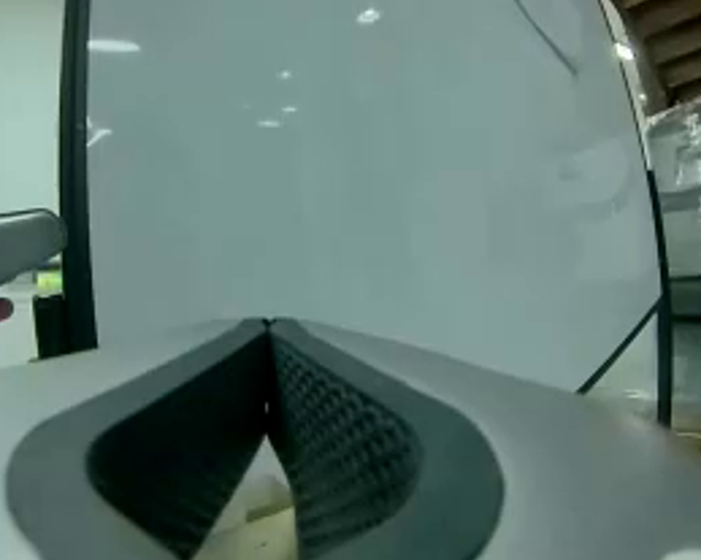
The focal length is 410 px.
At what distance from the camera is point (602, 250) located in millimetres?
801

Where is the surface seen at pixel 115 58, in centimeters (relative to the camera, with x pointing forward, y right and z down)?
(25.3, -18.6, -16.6)

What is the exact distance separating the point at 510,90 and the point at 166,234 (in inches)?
22.14

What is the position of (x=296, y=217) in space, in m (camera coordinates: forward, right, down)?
(0.374, -0.049, -0.055)

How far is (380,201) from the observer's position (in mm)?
437

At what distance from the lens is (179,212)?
1.004 feet

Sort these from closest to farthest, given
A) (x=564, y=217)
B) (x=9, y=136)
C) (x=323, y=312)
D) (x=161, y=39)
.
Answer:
(x=161, y=39) < (x=323, y=312) < (x=564, y=217) < (x=9, y=136)

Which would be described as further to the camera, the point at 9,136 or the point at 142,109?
the point at 9,136

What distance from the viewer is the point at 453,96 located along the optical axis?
20.02 inches

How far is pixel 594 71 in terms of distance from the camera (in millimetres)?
837

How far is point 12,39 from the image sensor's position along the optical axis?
127.0 centimetres

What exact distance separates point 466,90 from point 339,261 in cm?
31.9

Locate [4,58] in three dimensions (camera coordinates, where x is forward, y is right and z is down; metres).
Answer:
(1.268, -1.607, -0.908)

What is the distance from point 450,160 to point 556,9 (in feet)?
1.919

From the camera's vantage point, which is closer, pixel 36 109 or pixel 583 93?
pixel 583 93

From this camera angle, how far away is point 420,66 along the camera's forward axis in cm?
47.1

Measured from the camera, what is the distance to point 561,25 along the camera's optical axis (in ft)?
2.455

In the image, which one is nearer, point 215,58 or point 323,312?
point 215,58

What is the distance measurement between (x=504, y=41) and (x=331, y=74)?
1.292 feet

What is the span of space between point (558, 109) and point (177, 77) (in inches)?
27.23

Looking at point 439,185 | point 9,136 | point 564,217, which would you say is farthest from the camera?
point 9,136

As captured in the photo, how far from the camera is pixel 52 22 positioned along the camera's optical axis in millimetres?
1362

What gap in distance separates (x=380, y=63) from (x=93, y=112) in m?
0.322
